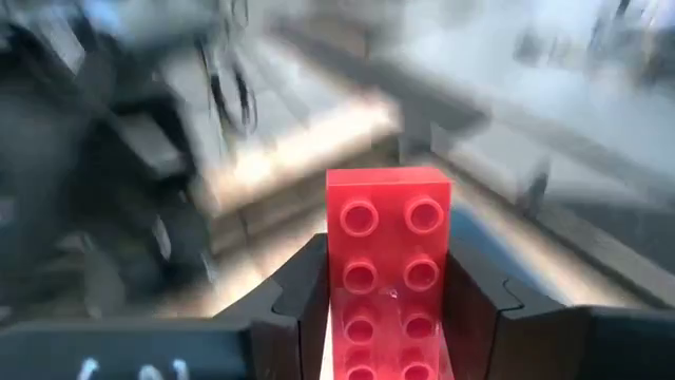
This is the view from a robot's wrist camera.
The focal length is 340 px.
the spot at pixel (479, 283) range from camera = 7.2 cm.
measured depth of the spot at pixel (424, 342) = 9.3 cm.
closer to viewer the spot at pixel (348, 257) vs the spot at pixel (336, 122) = The spot at pixel (348, 257).
camera range to the spot at pixel (270, 232) = 38.8 cm.
depth to the spot at pixel (261, 262) = 36.1 cm.
true distance the spot at pixel (92, 302) to the spot at pixel (261, 262) = 15.9 cm.
